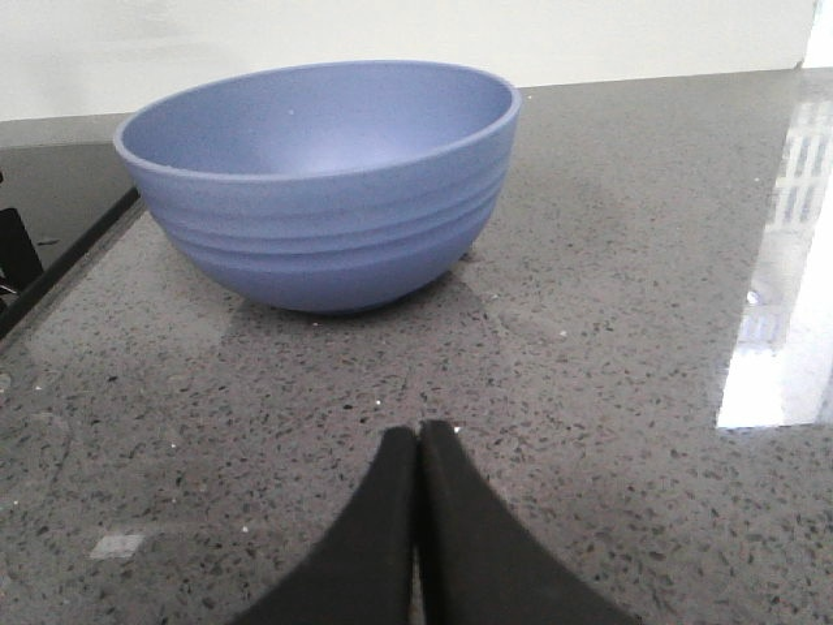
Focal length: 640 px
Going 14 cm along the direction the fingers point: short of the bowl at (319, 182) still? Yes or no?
No
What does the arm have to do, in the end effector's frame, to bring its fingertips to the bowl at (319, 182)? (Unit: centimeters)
Left by 2.8 cm, up by 3.8 cm and forward by 8.2 cm
